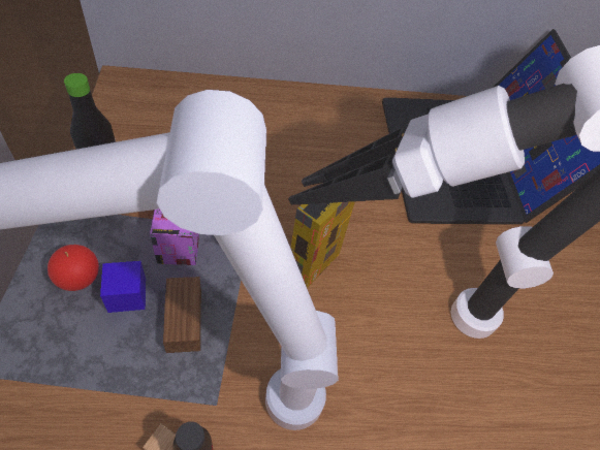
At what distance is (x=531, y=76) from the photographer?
3.304ft

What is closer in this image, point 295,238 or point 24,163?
point 24,163

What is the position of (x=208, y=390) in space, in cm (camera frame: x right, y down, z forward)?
(-12.7, 23.0, 71.9)

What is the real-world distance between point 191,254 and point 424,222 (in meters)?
0.41

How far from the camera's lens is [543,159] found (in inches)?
36.73

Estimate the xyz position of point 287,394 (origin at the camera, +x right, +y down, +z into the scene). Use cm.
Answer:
(-1.6, 21.2, 64.5)

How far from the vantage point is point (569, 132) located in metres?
0.41

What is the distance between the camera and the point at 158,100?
1044 mm

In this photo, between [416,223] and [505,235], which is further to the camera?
[416,223]

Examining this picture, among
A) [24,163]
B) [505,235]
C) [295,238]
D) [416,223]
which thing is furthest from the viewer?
[416,223]

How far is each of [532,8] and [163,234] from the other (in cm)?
80.1

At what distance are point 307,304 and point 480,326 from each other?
0.42 meters

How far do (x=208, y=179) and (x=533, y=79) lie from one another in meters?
0.91

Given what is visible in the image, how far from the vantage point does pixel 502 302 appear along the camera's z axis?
739 mm

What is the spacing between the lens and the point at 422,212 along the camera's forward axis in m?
0.93

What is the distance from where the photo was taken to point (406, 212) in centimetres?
93.6

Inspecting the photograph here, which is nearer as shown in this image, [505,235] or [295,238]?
[505,235]

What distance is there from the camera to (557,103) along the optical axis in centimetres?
40.6

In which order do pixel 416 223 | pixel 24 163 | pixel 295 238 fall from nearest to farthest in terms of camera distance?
pixel 24 163 → pixel 295 238 → pixel 416 223

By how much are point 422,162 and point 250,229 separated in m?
0.17

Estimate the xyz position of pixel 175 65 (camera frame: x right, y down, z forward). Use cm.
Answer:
(-26.1, -33.3, 108.9)

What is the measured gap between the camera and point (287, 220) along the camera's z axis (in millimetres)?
903

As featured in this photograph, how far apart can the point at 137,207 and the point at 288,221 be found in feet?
1.88
